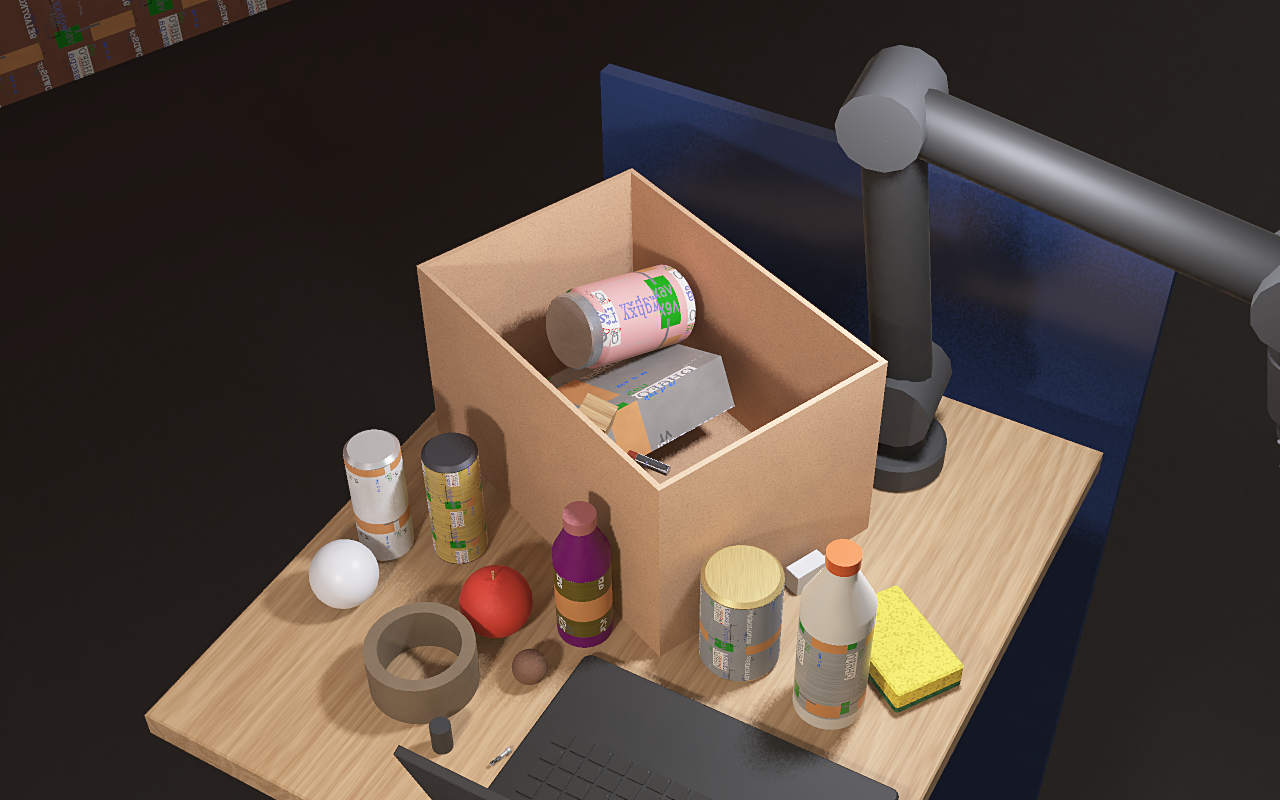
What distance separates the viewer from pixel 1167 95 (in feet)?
12.510

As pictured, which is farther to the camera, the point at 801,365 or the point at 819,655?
the point at 801,365

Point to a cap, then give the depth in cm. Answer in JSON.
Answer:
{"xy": [441, 735], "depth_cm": 144.2}

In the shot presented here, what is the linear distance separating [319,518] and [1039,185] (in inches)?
70.00

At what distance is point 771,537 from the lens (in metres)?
1.543

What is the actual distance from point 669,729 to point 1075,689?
51.99 inches

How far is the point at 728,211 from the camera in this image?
190.8 centimetres

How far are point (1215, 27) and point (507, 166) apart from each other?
1.761 metres

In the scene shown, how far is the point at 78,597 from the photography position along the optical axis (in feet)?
9.060

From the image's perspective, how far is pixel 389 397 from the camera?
310.6 cm

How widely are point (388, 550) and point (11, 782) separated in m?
1.207

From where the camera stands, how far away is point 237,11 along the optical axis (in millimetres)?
4093

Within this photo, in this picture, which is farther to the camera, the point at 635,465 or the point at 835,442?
the point at 835,442

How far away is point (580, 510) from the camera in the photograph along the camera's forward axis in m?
1.462

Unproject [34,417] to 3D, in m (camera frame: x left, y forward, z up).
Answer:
(1.115, 3.079, -0.032)

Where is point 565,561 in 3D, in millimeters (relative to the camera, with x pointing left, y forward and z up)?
(66, 1473, -142)

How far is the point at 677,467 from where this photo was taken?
171.0 cm

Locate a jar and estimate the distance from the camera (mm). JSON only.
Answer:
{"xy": [620, 317], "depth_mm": 1630}

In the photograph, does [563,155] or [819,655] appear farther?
[563,155]
